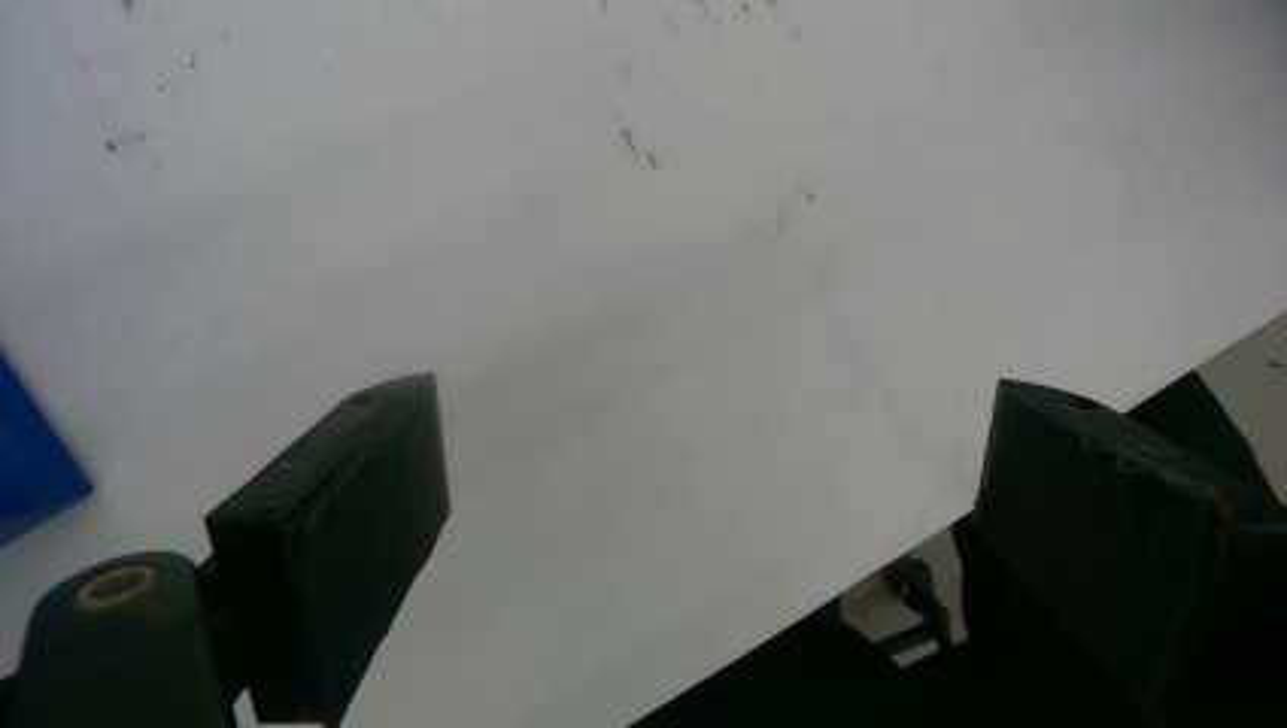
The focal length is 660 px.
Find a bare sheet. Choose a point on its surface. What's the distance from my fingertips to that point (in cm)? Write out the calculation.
Where the fingertips would meet: at (700, 408), depth ~ 11.4 cm
Bare sheet: at (638, 274), depth ~ 20.6 cm
Forward = object depth - fingertip depth = 20.6 - 11.4 = 9.2 cm
Right of the fingertips ~ -1.1 cm
Down from the fingertips ~ -3.6 cm
Total distance = sqrt(forward**2 + right**2 + down**2) = sqrt(9.2**2 + (-1.1)**2 + (-3.6)**2) = 9.9 cm
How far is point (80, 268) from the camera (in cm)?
18.0
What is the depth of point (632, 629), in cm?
20.9
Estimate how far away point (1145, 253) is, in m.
0.238
